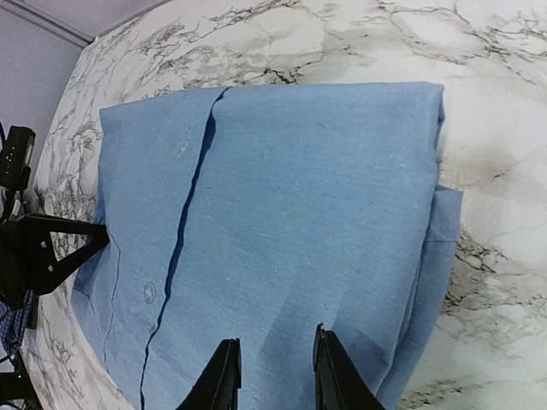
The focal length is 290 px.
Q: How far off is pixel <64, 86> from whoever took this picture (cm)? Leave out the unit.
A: 55.1
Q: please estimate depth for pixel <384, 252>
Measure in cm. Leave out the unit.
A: 11.9
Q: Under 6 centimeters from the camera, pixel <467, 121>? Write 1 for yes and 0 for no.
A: 0
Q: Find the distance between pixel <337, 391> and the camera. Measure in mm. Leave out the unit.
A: 65
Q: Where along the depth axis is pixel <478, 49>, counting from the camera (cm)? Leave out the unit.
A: 11.4
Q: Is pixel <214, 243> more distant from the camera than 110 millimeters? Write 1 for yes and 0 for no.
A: 1
